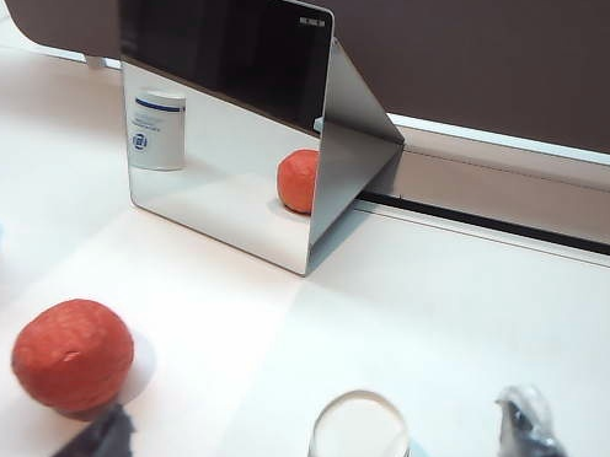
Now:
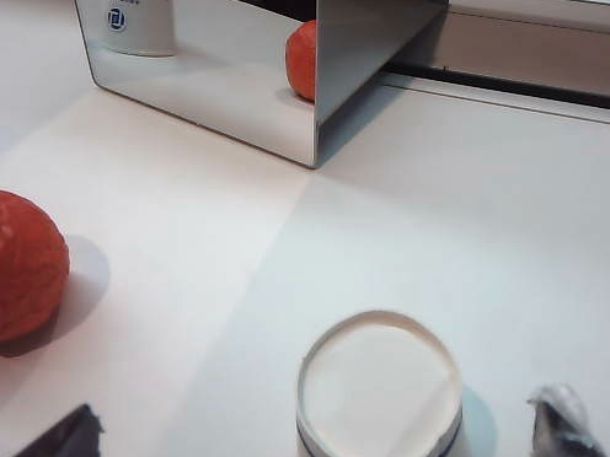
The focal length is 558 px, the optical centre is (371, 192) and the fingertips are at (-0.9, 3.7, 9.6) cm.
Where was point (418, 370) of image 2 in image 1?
[383, 428]
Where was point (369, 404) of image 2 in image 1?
[354, 448]
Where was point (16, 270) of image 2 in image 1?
[106, 359]
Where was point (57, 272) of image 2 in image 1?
[128, 360]
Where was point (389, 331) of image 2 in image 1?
[366, 403]
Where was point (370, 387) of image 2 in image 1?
[355, 438]
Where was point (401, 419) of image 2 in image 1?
[373, 456]
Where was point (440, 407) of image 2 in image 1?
[396, 448]
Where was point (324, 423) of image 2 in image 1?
out of view
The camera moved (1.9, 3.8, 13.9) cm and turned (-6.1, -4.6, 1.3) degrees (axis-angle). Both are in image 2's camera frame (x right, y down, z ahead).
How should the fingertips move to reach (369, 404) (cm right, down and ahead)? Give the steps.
Same point in image 1: (354, 448)
Lens distortion: small
With the camera's turn undone = (354, 448) rotated by (6.1, 4.6, -1.3) degrees = (404, 379)
Disparity in x = 404 - 369 = 35 px
Pixels from centre = 404 - 371 = 33 px
Depth = (focal length * move right - pixels from centre * move ahead) / disparity = (558 * 1.9 - 33 * 13.9) / 35 = (1060.2 - 458.7) / 35 = 601.5 / 35 = 17.2 cm
Right of the camera = (x - centre x) * depth / focal length = (369 - 371) * 17.2 / 558 = -0.1 cm
Down from the camera = (y - centre y) * depth / focal length = (404 - 192) * 17.2 / 558 = 6.5 cm
Offset = (right, down, depth) - fingertips = (-0.1, 6.5, 17.2) - (-0.9, 3.7, 9.6) = (0.8, 2.8, 7.6) cm
If I closed now, would that point be between the fingertips? no
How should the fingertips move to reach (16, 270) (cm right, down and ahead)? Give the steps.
Same point in image 1: (106, 359)
Lens distortion: small
With the camera's turn undone = (106, 359) rotated by (6.1, 4.6, -1.3) degrees = (168, 297)
Disparity in x = 168 - 16 = 152 px
Pixels from centre = 168 - 371 = -203 px
Depth = (focal length * move right - pixels from centre * move ahead) / disparity = (558 * 1.9 - (-203) * 13.9) / 152 = (1060.2 - (-2821.7)) / 152 = 3881.9 / 152 = 25.5 cm
Right of the camera = (x - centre x) * depth / focal length = (16 - 371) * 25.5 / 558 = -16.2 cm
Down from the camera = (y - centre y) * depth / focal length = (270 - 192) * 25.5 / 558 = 3.6 cm
Offset = (right, down, depth) - fingertips = (-16.2, 3.6, 25.5) - (-0.9, 3.7, 9.6) = (-15.3, -0.1, 15.9) cm
If I closed now, would that point be between the fingertips? no
